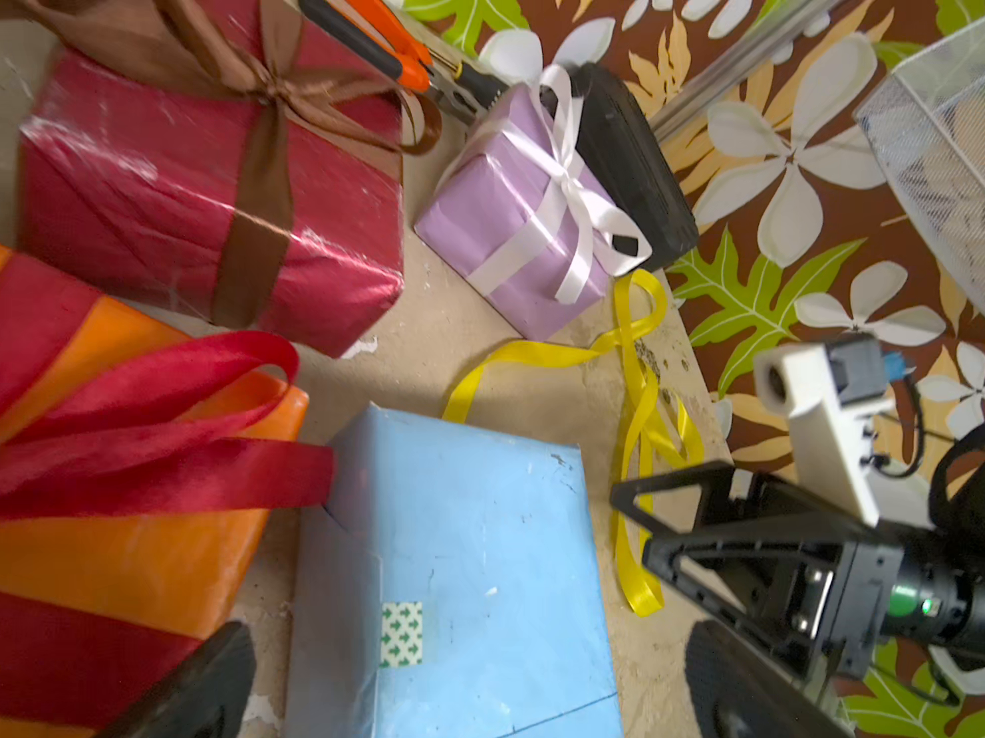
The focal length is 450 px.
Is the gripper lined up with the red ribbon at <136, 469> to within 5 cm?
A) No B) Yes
A
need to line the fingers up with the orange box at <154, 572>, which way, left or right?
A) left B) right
A
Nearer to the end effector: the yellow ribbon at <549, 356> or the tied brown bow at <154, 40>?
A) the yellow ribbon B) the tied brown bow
B
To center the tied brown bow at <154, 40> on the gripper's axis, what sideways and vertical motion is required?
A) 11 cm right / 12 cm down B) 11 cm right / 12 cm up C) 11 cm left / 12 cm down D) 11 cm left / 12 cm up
D
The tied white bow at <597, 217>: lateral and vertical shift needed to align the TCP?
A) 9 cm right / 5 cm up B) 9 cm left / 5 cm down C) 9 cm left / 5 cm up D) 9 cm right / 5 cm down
A
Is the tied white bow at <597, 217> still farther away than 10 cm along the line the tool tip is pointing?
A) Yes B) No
A
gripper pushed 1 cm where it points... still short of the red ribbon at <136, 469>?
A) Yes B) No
A
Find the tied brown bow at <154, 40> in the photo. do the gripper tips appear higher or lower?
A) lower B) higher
A
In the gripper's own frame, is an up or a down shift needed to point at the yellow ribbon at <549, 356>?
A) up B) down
B
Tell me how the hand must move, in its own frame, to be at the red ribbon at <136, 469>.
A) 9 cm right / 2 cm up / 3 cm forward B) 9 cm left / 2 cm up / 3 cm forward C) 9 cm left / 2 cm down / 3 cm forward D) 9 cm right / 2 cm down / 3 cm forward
B
